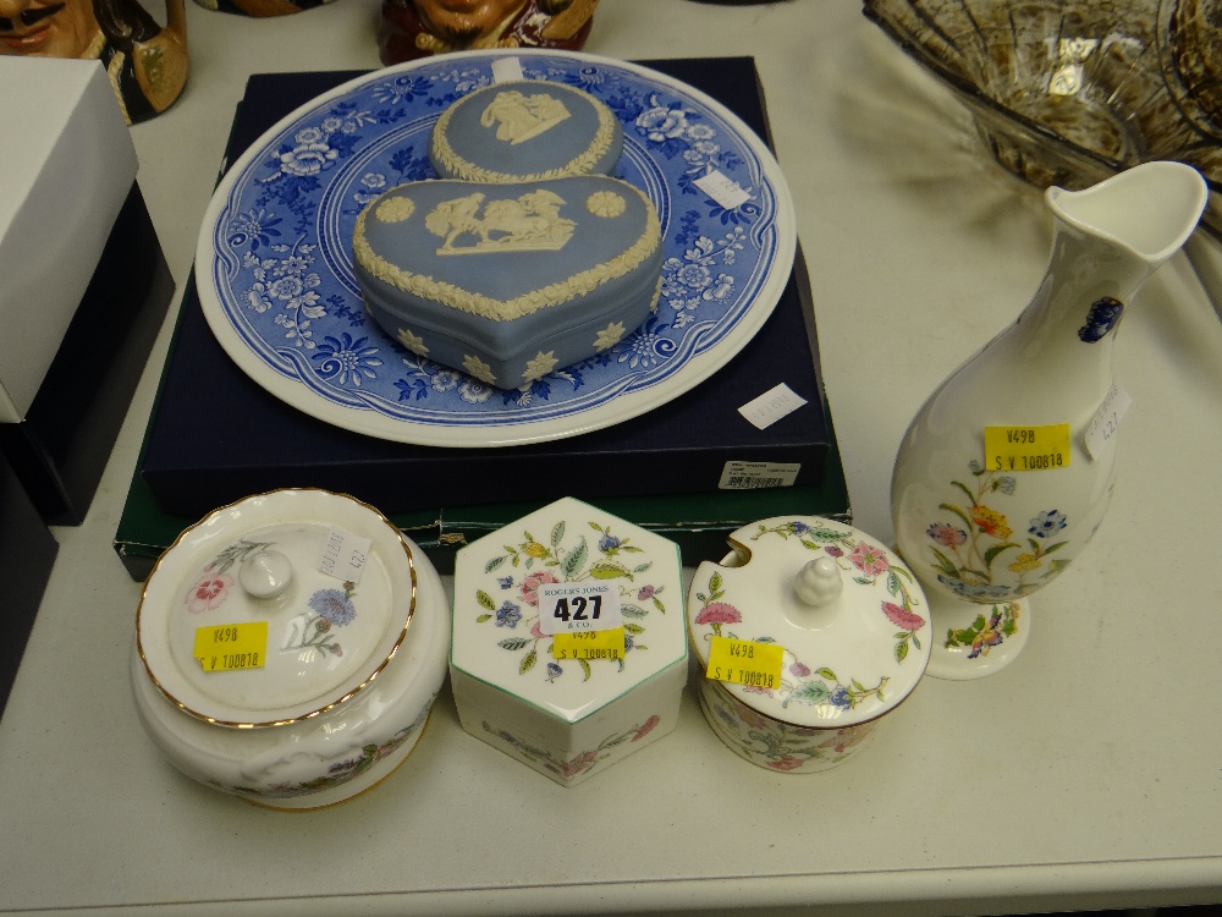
- dist the round lidded sugar bowl at 290,648 to the hexagonal lidded box at 570,640: 9.7 centimetres.
- the round lidded sugar bowl at 290,648 width: 11.1 centimetres.
- width of the hexagonal lidded box at 570,640 in scene: 8.3 centimetres.
- the vase foot at 976,637/the round lidded sugar bowl at 290,648 farther from lens: The vase foot.
